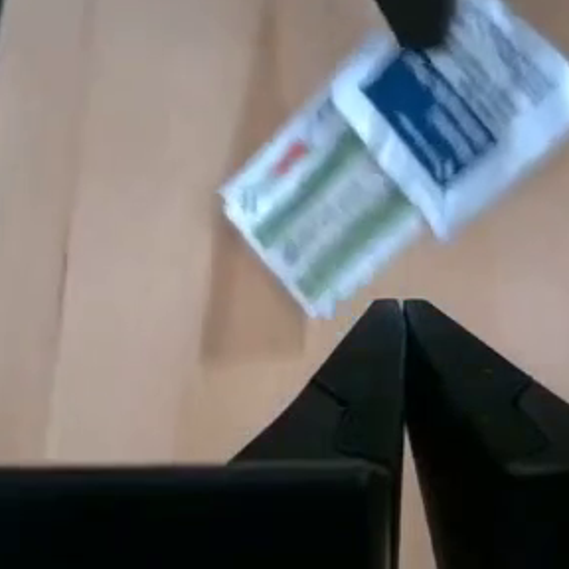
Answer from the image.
[request] How far from the camera would you say the blue label is?
[reply] The blue label is at a depth of 16.9 cm.
[request] need distance the blue label at pixel 417,97 to the packet at pixel 461,111
[reply] The blue label at pixel 417,97 and the packet at pixel 461,111 are 1.3 cm apart.
[request] With the gripper opened to 3 cm, will the blue label fit between the fingers? Answer yes or no.
[reply] yes
[request] From where this photo was taken, how far away is the packet at pixel 461,111?
[reply] Relative to the camera, the packet at pixel 461,111 sits at a depth of 16.3 cm.
